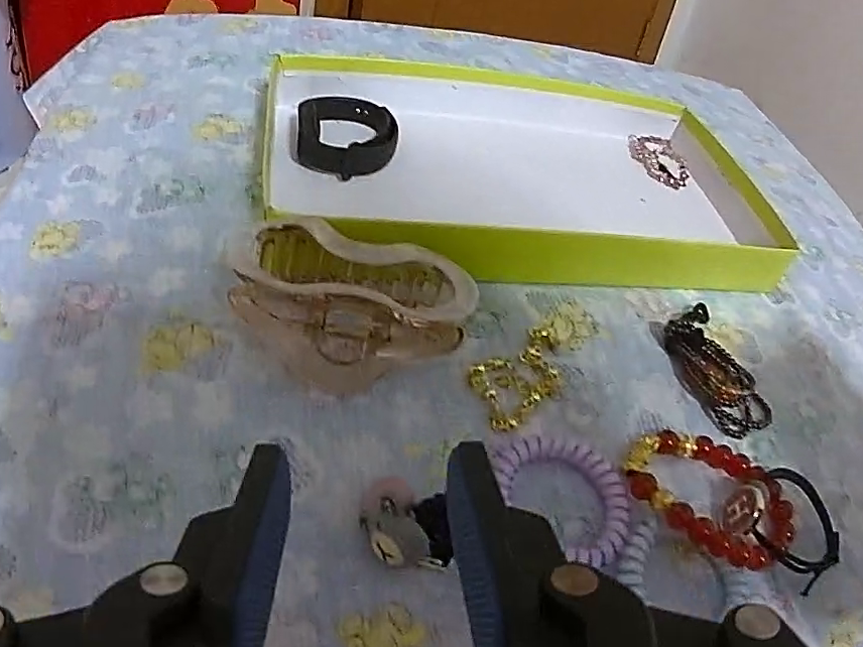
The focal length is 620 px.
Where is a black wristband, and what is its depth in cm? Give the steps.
Pixel: (343, 160)
Edge pixels: (297, 136), (397, 141)
Apparent size = sqrt((397 - 297)^2 + (141 - 136)^2) = 100 px
Physical size ≈ 5.1 cm
Distance = focal length * physical size / apparent size = 620 * 5.1 / 100 = 31.6 cm
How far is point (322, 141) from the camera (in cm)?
33.0
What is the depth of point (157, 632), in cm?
6.8
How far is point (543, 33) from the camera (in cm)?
121.3
